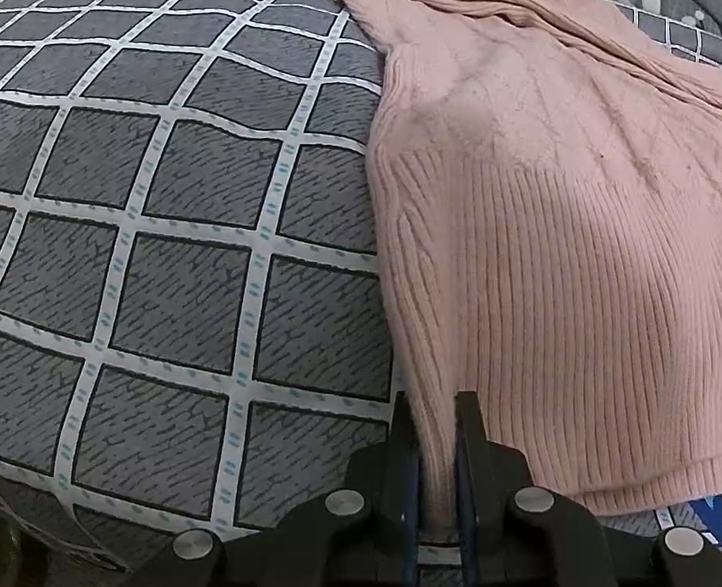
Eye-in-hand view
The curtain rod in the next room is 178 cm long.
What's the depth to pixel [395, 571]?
6.8 centimeters
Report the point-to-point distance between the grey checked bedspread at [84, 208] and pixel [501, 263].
12.3 centimeters
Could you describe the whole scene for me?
A pink knitted garment with ribbed sections is spread out on dark grey fabric patterned with a grid of pale lines. At the bottom, a black two-fingered gripper with round silver screws has its fingers on either side of the garment's edge. A small patch of blue shows in the lower right corner.
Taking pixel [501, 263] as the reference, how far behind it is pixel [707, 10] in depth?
29.8 centimeters
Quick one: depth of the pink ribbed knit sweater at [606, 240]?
12.5 centimeters
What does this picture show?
A black gripper is positioned around the edge of a pink knitted garment lying on grey checked fabric.
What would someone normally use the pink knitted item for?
Wearing it to keep warm.
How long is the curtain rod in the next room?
178 cm
